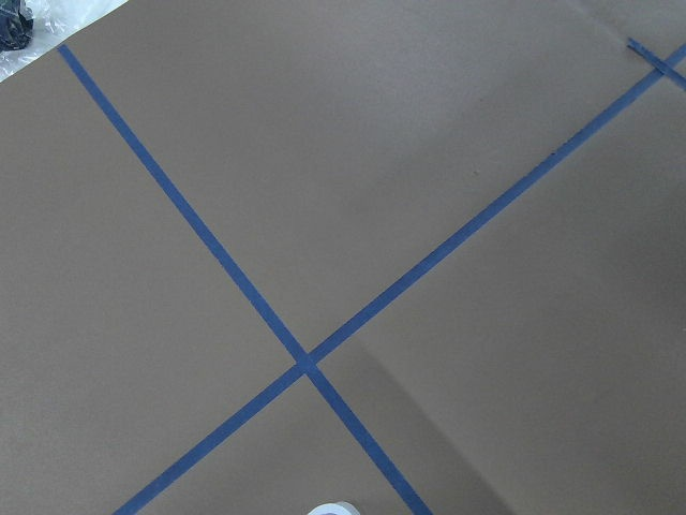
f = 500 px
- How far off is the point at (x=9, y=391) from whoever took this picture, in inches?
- about 14.8 inches
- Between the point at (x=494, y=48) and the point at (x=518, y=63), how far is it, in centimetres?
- about 2.6 centimetres
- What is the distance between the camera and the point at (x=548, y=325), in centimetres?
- about 36.7 centimetres
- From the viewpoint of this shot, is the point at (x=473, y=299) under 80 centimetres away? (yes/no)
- yes
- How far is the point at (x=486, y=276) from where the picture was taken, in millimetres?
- about 383 millimetres
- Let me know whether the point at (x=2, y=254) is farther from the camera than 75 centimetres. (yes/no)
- no
